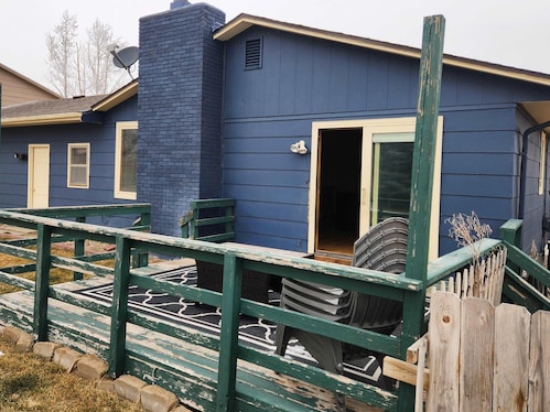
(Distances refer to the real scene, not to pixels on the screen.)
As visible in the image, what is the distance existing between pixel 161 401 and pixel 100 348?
76 cm

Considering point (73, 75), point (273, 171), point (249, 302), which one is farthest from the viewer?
point (73, 75)

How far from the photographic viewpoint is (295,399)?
101 inches

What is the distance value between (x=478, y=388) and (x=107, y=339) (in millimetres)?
2529

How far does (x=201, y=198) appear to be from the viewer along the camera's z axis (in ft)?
22.5

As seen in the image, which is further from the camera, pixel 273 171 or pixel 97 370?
pixel 273 171

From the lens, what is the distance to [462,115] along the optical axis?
524 cm

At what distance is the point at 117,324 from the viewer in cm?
308

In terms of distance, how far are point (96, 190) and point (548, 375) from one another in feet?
29.3

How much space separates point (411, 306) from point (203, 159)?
521 centimetres

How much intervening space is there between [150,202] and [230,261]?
206 inches

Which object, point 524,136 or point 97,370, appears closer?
point 97,370

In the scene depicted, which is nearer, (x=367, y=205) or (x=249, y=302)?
(x=249, y=302)

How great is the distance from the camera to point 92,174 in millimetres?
9288

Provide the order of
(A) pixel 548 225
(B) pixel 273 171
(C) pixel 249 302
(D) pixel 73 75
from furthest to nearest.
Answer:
(D) pixel 73 75 → (A) pixel 548 225 → (B) pixel 273 171 → (C) pixel 249 302

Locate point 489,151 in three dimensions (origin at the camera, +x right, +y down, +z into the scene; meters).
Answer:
(2.33, -0.60, 5.12)

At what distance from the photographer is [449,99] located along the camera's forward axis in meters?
5.28

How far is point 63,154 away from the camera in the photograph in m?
9.81

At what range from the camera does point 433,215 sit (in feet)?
18.0

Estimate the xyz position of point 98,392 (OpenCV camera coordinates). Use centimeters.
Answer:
(-117, 124, 302)

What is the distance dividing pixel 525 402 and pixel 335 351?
39.1 inches

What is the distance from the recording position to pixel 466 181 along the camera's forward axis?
527 centimetres

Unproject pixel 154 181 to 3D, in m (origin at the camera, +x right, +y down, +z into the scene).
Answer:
(-1.98, -0.41, 7.41)
